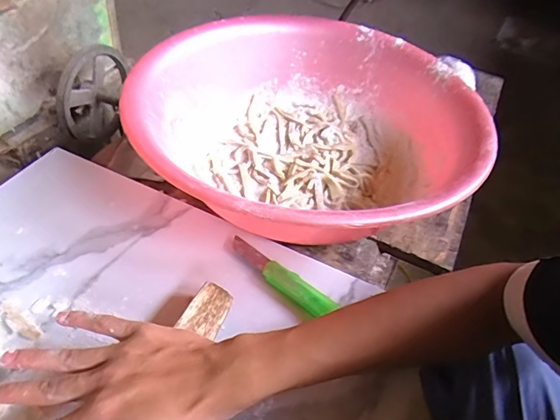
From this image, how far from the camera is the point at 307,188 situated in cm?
54.4

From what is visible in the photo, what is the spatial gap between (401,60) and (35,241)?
52.4cm

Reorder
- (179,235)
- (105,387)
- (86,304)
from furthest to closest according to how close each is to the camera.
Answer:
(179,235) → (86,304) → (105,387)

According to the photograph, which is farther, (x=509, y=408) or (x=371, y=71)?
(x=371, y=71)

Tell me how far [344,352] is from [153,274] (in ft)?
0.706

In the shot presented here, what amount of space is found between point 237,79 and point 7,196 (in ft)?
1.115

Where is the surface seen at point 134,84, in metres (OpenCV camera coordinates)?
(-0.159, -0.138, 0.475)

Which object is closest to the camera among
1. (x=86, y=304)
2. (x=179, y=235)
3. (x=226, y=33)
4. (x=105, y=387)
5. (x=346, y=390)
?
(x=105, y=387)

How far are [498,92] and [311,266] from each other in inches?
21.40

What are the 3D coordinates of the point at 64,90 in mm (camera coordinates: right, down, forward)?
(-392, -218, 790)

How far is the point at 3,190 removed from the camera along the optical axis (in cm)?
48.2

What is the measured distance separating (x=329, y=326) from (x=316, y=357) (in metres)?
0.030

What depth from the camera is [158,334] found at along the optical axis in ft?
1.108

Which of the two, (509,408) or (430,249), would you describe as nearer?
(509,408)

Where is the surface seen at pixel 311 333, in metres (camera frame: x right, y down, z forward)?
(0.025, 0.097, 0.337)

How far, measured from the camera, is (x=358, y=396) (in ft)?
1.190

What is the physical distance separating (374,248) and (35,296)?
0.358 metres

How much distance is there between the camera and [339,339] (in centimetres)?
33.0

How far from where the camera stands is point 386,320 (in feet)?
1.109

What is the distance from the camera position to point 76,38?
0.913 m

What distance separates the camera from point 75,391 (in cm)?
31.4

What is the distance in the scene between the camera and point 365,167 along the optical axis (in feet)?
1.943

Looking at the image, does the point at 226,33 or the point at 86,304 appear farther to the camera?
the point at 226,33
